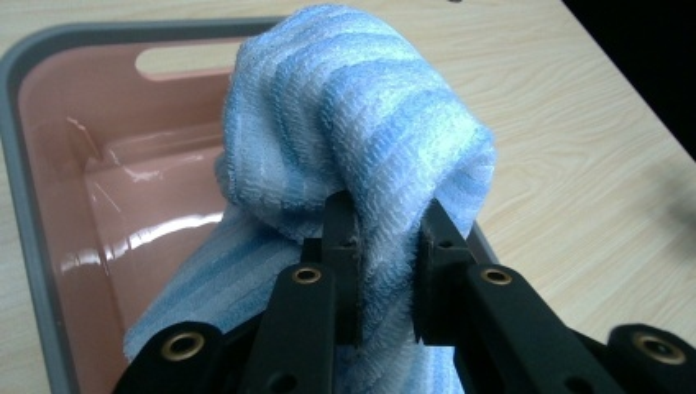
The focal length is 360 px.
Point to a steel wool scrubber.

not in view

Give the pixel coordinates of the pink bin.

(105, 197)

